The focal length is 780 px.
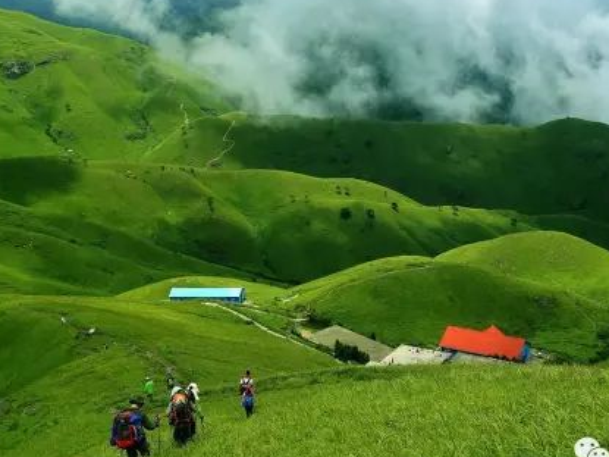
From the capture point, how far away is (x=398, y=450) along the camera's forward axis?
67.4ft

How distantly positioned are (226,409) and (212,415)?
2409 mm

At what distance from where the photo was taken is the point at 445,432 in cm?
2140

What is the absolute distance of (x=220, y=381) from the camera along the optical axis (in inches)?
3119

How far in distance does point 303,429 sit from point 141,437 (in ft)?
23.0

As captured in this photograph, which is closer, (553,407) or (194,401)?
(553,407)

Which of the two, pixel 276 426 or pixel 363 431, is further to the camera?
pixel 276 426

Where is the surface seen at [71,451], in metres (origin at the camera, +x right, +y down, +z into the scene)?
(-16.83, 16.15, 58.55)

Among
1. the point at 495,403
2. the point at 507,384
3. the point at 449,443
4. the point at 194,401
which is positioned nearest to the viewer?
the point at 449,443

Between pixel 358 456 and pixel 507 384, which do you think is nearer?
pixel 358 456

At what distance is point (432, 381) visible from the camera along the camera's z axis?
116 feet

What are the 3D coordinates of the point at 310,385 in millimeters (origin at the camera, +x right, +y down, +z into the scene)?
(443, 10744, 53850)

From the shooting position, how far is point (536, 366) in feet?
119

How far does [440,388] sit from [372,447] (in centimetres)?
1043

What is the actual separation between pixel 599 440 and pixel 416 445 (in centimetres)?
537

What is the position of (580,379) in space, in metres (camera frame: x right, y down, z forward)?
(10.49, 5.76, 29.14)

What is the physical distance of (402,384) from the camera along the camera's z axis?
35.8m

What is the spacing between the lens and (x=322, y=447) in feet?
79.6

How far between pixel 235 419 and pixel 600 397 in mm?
26219

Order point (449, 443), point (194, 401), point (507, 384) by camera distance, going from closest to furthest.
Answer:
point (449, 443), point (507, 384), point (194, 401)

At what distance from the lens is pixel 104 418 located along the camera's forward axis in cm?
6486

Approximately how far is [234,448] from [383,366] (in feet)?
98.7

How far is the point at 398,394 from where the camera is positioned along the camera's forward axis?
3257 centimetres
